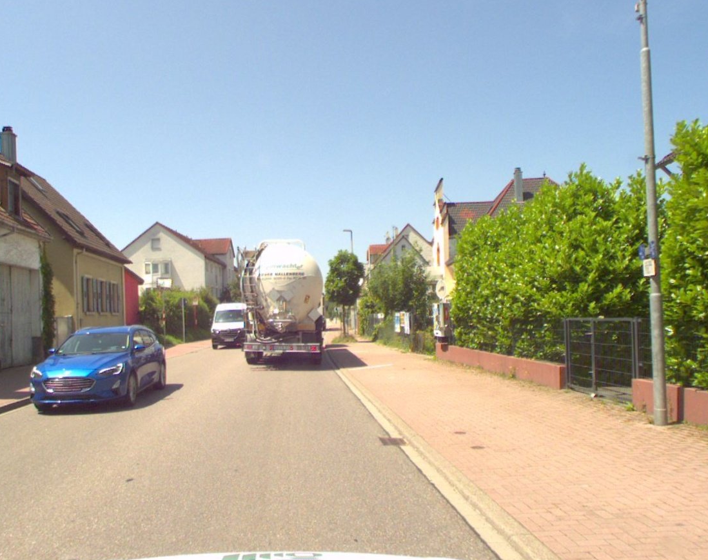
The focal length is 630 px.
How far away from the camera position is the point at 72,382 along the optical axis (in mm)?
10294

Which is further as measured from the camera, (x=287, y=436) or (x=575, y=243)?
(x=575, y=243)

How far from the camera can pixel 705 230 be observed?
7.20 metres

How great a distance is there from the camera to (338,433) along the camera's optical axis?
8.34 meters

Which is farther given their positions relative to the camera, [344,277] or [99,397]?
[344,277]

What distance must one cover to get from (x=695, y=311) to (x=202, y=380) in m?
10.8

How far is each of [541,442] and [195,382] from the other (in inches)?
375

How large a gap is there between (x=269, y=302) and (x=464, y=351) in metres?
5.64

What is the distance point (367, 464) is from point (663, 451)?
296cm

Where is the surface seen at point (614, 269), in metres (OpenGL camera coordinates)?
(4.49, 0.15, -11.95)

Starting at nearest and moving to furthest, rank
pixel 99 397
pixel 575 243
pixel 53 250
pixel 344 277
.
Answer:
1. pixel 99 397
2. pixel 575 243
3. pixel 53 250
4. pixel 344 277

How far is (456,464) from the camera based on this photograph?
6456 millimetres

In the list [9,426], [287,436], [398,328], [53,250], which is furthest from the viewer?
[398,328]

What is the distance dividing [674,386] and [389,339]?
22.8 metres

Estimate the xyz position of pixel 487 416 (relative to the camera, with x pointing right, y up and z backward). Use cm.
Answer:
(182, -194, -926)

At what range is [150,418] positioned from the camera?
30.9 feet

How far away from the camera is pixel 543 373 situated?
41.0ft

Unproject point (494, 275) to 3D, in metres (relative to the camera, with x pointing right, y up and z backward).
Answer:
(3.18, 0.09, -15.58)

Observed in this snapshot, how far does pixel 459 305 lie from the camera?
1766 cm

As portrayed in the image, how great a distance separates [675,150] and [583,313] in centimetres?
447

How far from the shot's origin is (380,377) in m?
15.7

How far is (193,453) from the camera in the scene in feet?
22.7

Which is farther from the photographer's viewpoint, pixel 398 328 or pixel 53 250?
pixel 398 328
